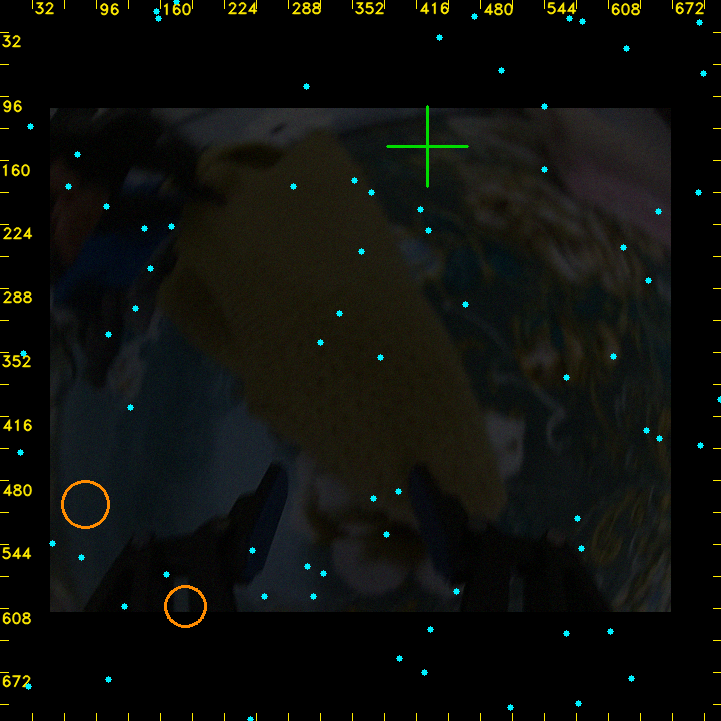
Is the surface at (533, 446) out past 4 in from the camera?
Yes.
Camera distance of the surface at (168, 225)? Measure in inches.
Approx. 6.8 in.
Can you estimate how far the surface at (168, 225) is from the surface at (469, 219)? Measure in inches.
Approx. 9.8 in.
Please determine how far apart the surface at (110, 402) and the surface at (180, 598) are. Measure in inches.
Approx. 10.7 in.
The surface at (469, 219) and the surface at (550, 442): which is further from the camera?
The surface at (469, 219).
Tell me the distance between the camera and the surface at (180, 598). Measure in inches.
Approx. 5.9 in.
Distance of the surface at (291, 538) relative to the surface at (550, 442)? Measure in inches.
Approx. 6.8 in.
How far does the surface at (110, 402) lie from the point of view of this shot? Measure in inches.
Approx. 10.5 in.
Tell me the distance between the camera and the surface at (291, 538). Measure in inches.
Approx. 5.9 in.
